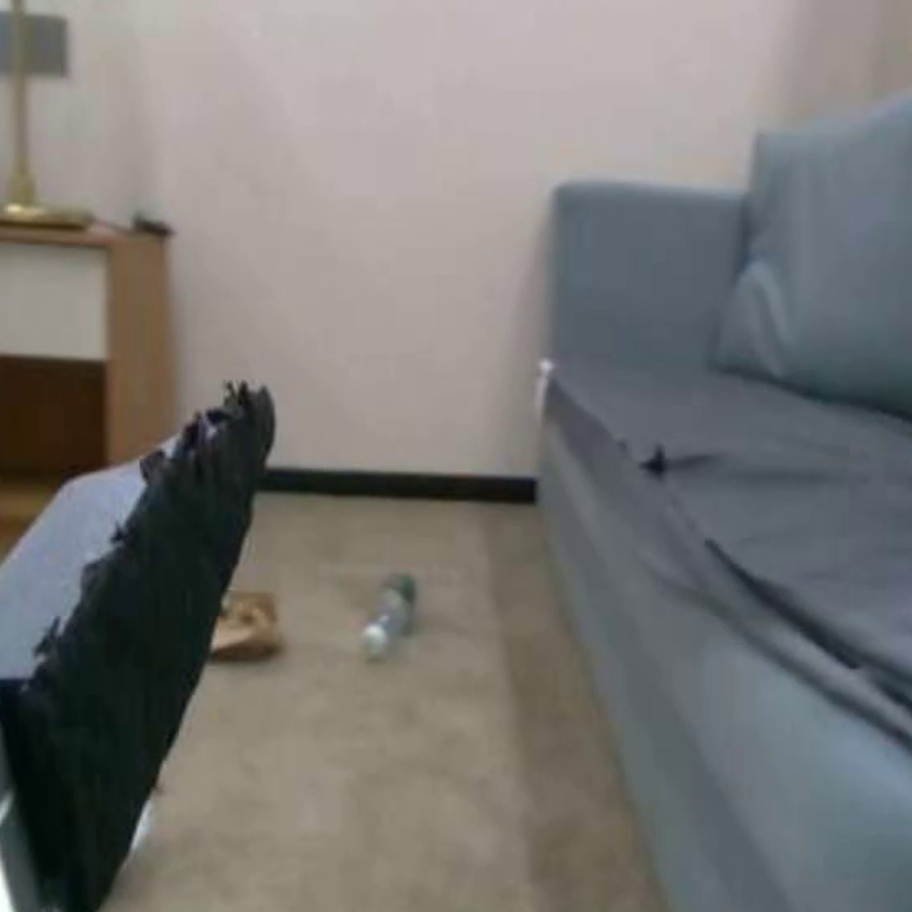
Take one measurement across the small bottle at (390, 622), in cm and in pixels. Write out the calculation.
Physical size ≈ 13.6 cm
Edge pixels: (375, 660), (409, 578)
Size in the image = √((409 - 375)² + (660 - 578)²) = 89 px
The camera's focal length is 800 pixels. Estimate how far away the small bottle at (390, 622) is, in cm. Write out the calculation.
Depth = focal length · physical size / size in the image = 800 · 13.6 / 89 = 122.2 cm
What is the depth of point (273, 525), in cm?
166.6
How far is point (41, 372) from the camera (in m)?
1.63
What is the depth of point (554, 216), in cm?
174.2
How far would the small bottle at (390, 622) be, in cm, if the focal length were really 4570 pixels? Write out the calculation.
Depth = focal length · physical size / size in the image = 4570 · 13.6 / 89 = 698.3 cm
